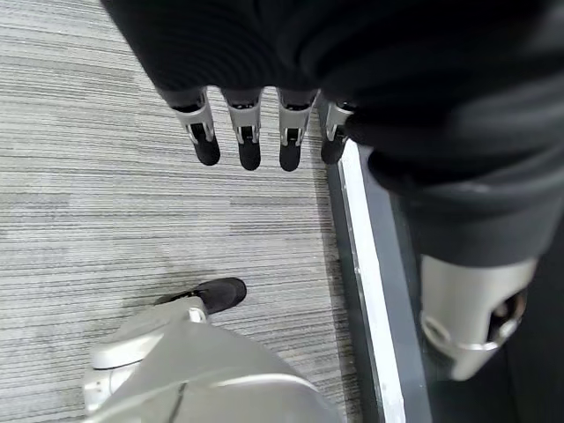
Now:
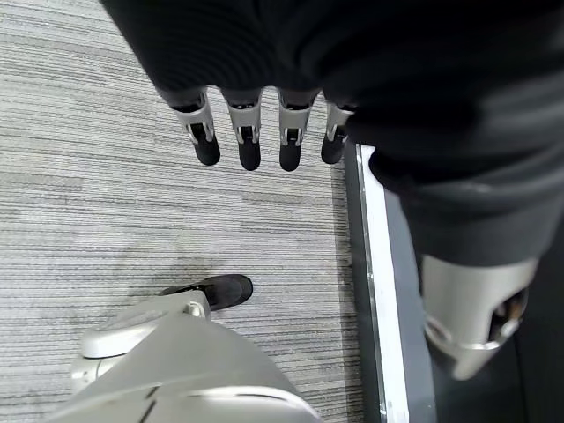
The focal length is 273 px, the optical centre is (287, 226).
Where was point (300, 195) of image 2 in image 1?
[286, 196]
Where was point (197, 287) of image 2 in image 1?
[192, 293]
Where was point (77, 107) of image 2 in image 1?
[59, 124]
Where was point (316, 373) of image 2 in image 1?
[313, 365]
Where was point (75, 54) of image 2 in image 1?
[53, 70]
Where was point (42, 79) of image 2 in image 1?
[22, 97]
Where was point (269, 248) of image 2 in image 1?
[259, 249]
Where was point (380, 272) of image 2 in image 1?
[366, 265]
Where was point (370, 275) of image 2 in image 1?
[357, 269]
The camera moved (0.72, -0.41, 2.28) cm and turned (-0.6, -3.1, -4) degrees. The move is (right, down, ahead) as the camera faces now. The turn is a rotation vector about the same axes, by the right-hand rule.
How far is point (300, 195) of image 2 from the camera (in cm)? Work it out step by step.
Same point in image 1: (286, 196)
Lens distortion: small
With the camera's turn undone = (286, 196) rotated by (0.6, 3.1, 4) degrees = (303, 194)
Disparity in x = 303 - 300 = 3 px, too small to triangulate
Depth by eye ≈ 67.5 cm
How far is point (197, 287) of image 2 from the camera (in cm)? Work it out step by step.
Same point in image 1: (192, 293)
Lens distortion: small
With the camera's turn undone = (192, 293) rotated by (0.6, 3.1, 4) degrees = (204, 283)
Disparity in x = 204 - 197 = 7 px, too small to triangulate
Depth by eye ≈ 52.8 cm
